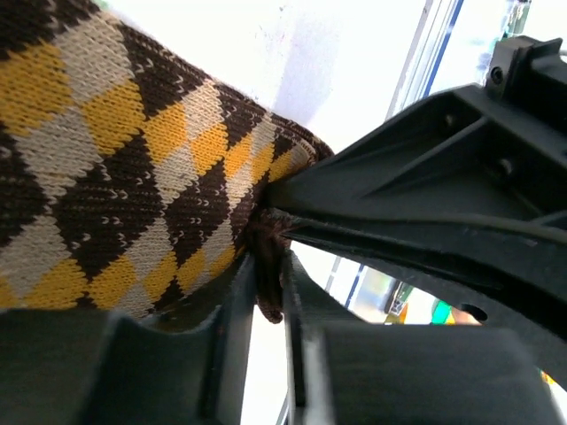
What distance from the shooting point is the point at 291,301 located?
0.297 feet

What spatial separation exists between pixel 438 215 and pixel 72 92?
95 millimetres

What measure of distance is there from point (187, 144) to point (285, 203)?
0.042 meters

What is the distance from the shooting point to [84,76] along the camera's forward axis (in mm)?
69

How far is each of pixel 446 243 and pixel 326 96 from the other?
0.294ft

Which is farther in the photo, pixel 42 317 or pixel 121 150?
pixel 121 150

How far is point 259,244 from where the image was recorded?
0.132m

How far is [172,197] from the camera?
0.327ft

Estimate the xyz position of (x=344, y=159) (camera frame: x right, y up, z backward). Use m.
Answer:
(0.024, 0.021, -0.133)

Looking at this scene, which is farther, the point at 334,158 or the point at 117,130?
the point at 334,158

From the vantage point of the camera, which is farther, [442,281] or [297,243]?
[297,243]

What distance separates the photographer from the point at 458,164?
0.118m

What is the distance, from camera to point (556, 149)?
0.095 metres

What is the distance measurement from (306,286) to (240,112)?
0.185 feet

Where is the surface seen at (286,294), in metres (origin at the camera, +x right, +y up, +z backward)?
(0.001, -0.024, -0.104)

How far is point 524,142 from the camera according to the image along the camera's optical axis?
0.329 ft

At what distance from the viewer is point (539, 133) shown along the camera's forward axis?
0.332 ft
